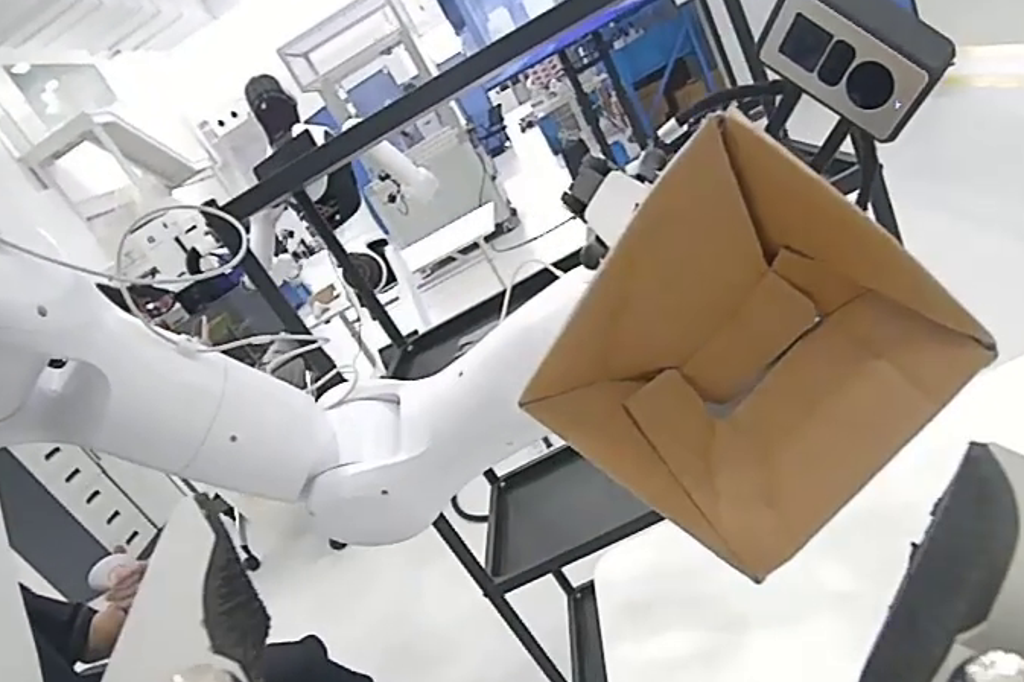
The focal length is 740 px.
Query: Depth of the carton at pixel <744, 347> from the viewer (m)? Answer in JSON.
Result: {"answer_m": 0.198}
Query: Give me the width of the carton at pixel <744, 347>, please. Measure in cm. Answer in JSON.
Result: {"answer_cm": 8.6}
